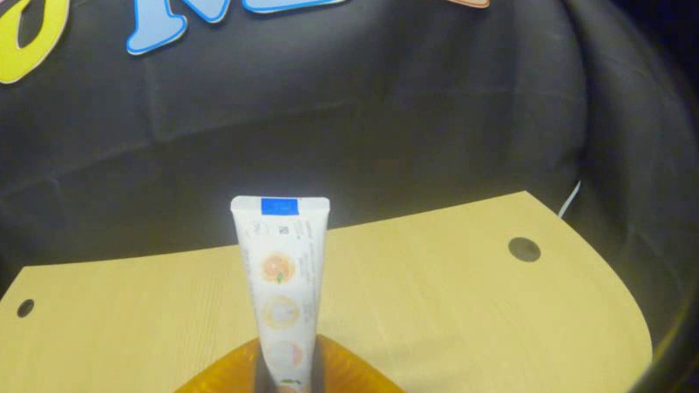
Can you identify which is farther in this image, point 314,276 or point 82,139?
point 82,139

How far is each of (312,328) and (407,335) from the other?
0.184 m

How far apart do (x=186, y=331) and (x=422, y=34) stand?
21.57 inches

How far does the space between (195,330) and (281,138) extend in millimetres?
309

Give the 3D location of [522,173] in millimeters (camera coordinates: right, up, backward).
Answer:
(391, 71, -558)

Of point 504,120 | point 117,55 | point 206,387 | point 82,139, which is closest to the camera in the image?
point 206,387

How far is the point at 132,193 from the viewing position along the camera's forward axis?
38.9cm

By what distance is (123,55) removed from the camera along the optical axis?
29.4 centimetres

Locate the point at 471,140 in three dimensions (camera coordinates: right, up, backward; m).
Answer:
(0.226, 0.119, -0.483)

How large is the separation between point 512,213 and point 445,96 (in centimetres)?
25.8

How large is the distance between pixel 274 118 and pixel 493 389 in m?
0.448

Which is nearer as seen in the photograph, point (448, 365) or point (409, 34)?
point (448, 365)

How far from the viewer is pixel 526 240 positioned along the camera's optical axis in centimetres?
39.4

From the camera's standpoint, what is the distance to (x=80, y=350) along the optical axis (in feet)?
0.553

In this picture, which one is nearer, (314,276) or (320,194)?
(314,276)

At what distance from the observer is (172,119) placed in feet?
1.166

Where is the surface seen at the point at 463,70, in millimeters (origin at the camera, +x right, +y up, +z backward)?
(203, 242, -416)

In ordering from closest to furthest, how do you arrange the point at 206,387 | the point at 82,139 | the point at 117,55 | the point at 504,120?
the point at 206,387
the point at 117,55
the point at 82,139
the point at 504,120

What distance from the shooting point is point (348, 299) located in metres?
0.298

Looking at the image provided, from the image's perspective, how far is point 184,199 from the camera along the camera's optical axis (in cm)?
41.0

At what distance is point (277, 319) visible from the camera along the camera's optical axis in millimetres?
101

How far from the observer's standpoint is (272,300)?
9.8cm

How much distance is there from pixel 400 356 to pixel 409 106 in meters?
0.377
